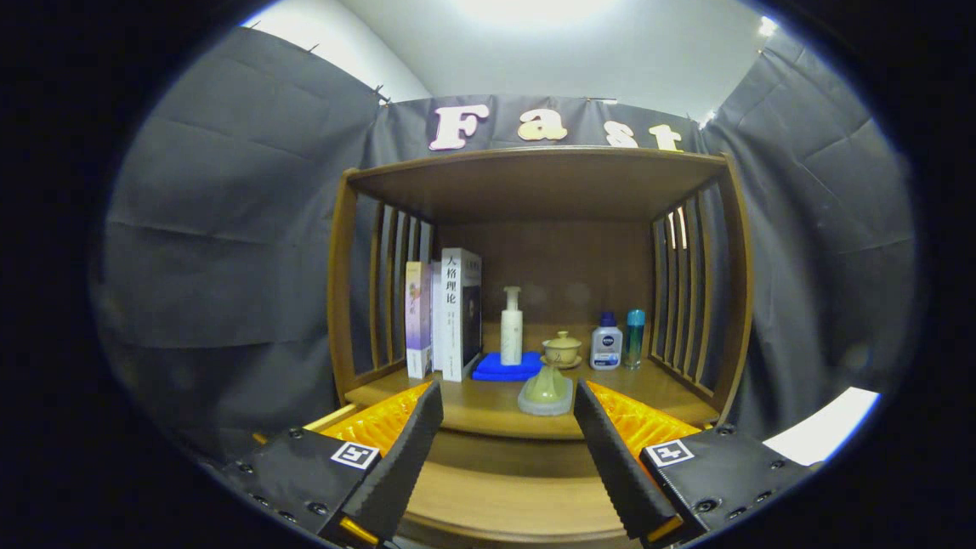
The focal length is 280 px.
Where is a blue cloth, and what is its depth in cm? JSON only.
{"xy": [489, 371], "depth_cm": 46.5}
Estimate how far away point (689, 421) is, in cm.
25.6
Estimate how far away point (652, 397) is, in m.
0.35
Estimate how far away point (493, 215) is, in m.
0.59
